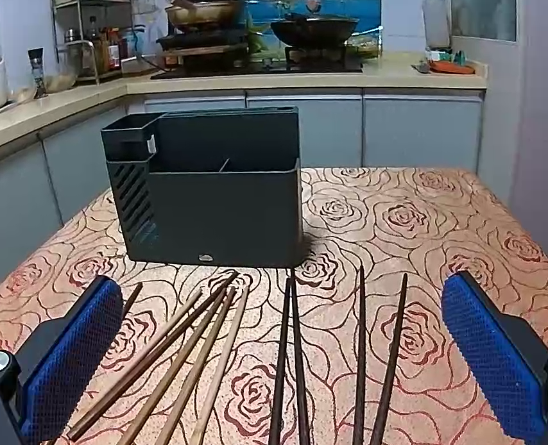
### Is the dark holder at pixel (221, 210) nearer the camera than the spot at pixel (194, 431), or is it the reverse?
spot at pixel (194, 431)

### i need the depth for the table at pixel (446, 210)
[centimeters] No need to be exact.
52

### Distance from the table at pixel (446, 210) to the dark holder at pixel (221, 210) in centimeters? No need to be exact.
32

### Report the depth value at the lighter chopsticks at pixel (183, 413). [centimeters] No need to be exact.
27

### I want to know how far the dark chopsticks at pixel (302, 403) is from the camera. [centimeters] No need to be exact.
27

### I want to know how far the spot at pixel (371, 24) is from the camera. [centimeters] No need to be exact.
149

